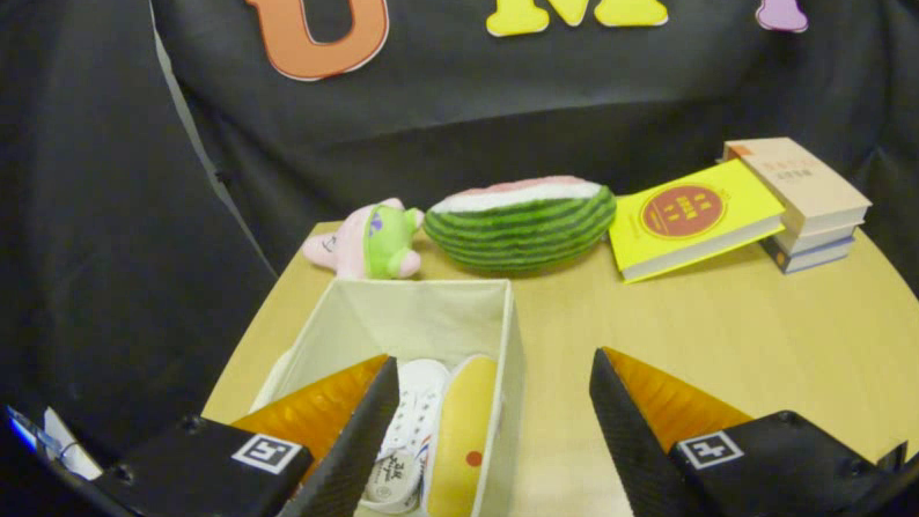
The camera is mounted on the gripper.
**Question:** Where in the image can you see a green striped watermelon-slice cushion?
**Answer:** (522, 222)

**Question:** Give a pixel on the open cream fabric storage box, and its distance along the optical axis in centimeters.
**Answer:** (482, 305), 34.1 cm

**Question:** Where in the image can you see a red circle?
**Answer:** (692, 216)

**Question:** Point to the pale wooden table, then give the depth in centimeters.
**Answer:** (759, 334), 37.5 cm

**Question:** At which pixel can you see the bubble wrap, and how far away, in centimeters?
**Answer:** Not visible.

